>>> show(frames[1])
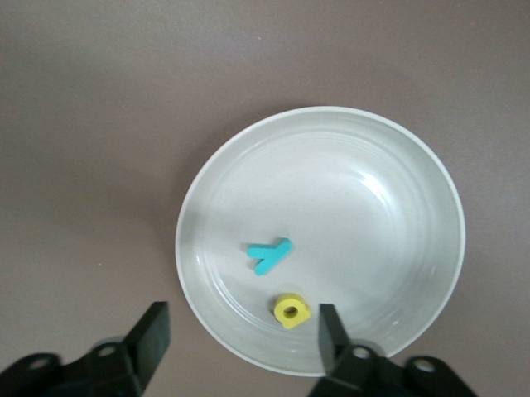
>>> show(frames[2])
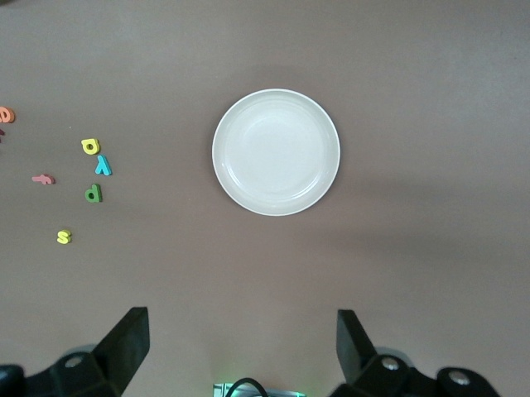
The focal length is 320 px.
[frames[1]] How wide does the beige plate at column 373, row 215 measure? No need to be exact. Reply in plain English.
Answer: I'd put it at 0.20 meters.
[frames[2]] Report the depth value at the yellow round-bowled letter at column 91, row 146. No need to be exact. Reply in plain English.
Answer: Around 0.54 meters.
